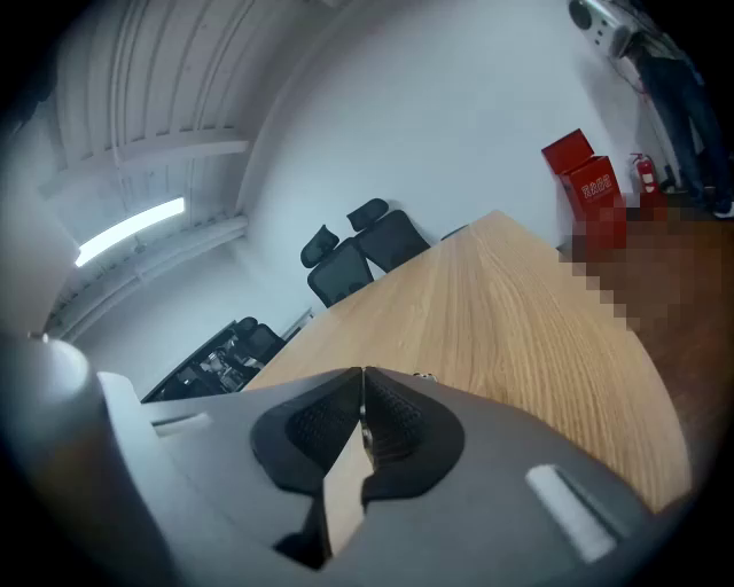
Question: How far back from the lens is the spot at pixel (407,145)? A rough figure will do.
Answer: 83 cm

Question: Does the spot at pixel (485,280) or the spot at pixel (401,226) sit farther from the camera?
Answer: the spot at pixel (401,226)

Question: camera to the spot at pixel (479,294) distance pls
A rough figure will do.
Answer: 20 cm

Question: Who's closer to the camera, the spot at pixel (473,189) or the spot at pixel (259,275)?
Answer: the spot at pixel (473,189)

